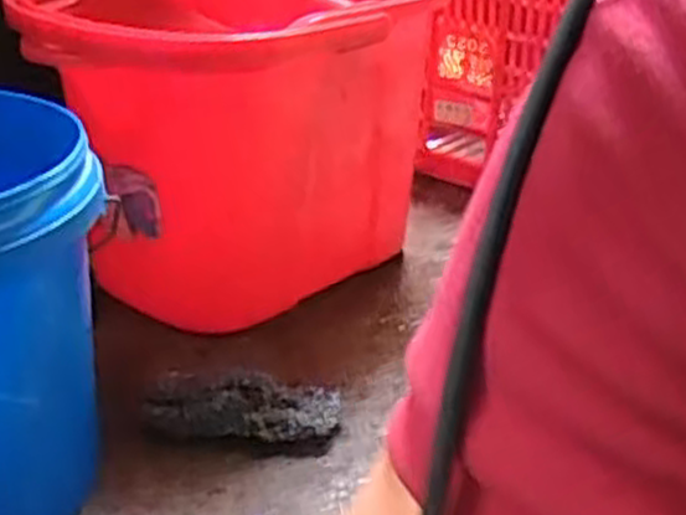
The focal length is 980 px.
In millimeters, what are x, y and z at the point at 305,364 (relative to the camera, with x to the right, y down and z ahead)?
(-35, 101, 941)

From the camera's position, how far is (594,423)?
17.1 centimetres

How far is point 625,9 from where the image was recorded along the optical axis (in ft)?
0.583

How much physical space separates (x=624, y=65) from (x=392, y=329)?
83.8cm

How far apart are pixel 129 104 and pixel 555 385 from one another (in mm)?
698

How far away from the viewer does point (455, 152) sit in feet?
4.810

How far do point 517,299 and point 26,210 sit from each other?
0.455 metres

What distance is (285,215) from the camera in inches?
38.63

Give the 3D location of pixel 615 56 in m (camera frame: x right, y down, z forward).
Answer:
(0.049, -0.036, 0.172)

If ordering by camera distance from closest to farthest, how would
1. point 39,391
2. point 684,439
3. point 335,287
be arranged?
point 684,439 < point 39,391 < point 335,287

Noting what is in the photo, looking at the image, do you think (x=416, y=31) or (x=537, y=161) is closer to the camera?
(x=537, y=161)

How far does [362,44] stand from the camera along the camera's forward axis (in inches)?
35.04

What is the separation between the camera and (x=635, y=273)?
0.164 metres

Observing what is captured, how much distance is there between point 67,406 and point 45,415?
22mm

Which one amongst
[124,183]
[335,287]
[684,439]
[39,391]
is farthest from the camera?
[335,287]

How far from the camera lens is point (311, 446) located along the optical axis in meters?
0.795

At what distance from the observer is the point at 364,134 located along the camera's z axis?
988 mm

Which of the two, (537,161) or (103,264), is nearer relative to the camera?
(537,161)

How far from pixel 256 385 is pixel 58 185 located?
274 mm

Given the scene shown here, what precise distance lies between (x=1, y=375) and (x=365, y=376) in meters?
0.355

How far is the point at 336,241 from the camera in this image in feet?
3.480

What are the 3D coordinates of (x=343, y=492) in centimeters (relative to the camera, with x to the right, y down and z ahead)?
(0.1, 17.8, 75.3)

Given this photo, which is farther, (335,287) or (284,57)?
(335,287)
